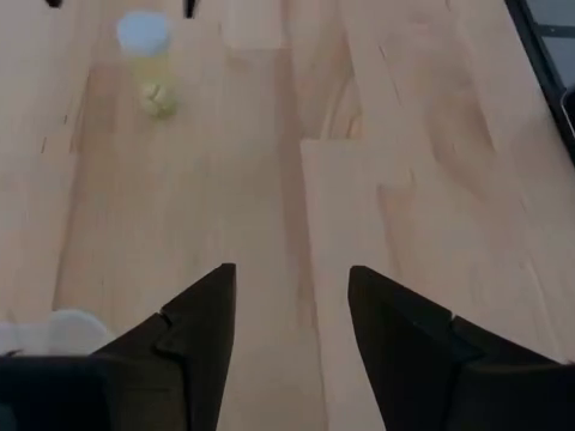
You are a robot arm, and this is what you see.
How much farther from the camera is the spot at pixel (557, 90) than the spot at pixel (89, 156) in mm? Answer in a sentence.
Depth-wise, the spot at pixel (557, 90) exceeds the spot at pixel (89, 156) by 88mm.
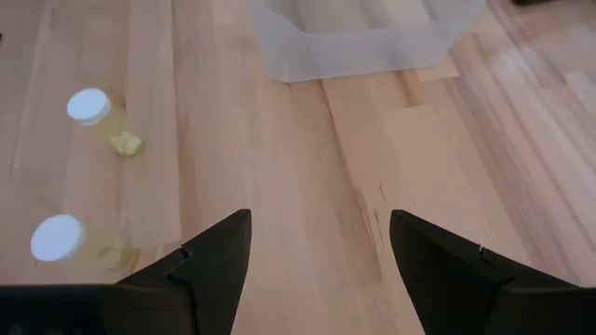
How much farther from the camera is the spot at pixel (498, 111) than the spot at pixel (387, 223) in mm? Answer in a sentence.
Depth-wise, the spot at pixel (498, 111) exceeds the spot at pixel (387, 223) by 42mm.
